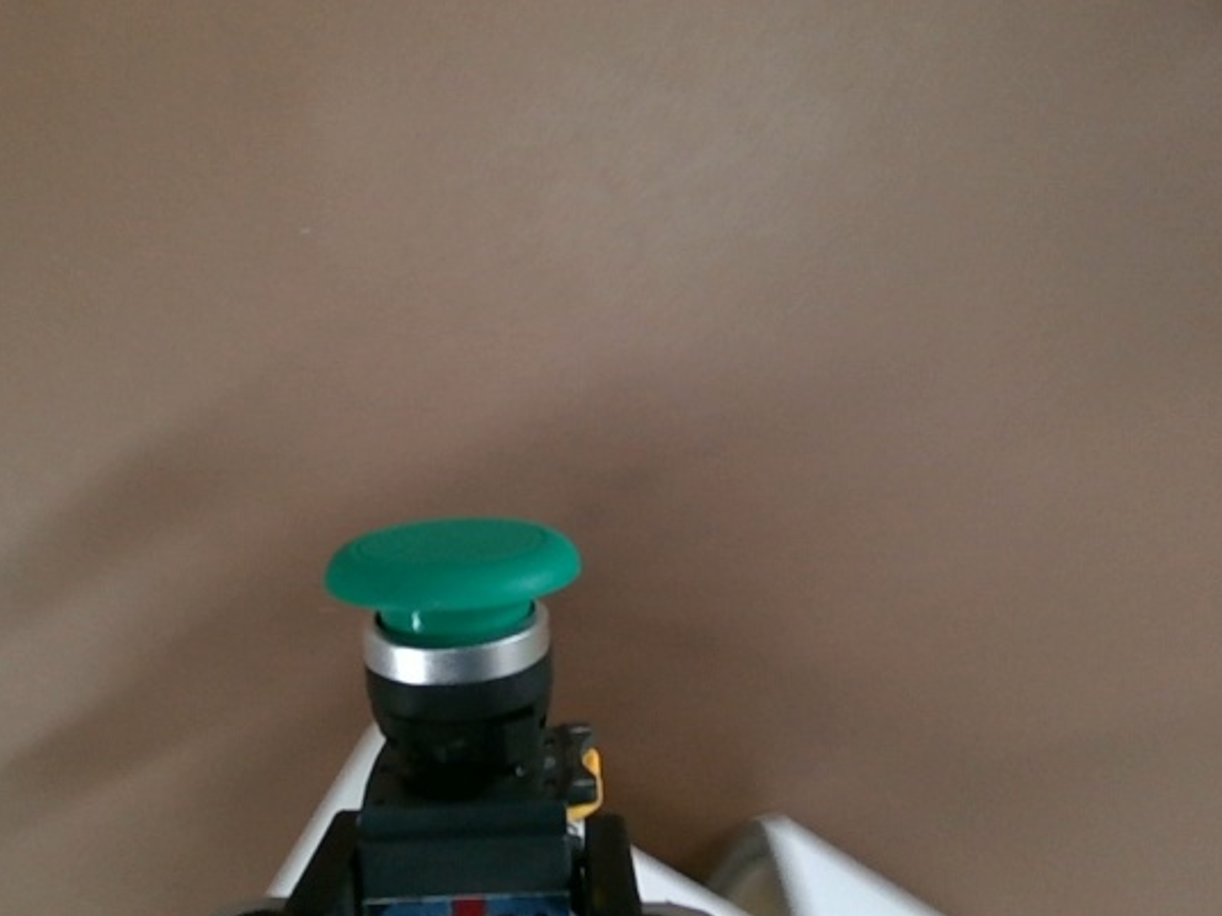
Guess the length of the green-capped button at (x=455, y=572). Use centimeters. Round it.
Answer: 4 cm
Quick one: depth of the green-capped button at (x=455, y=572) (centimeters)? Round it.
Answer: 13 cm
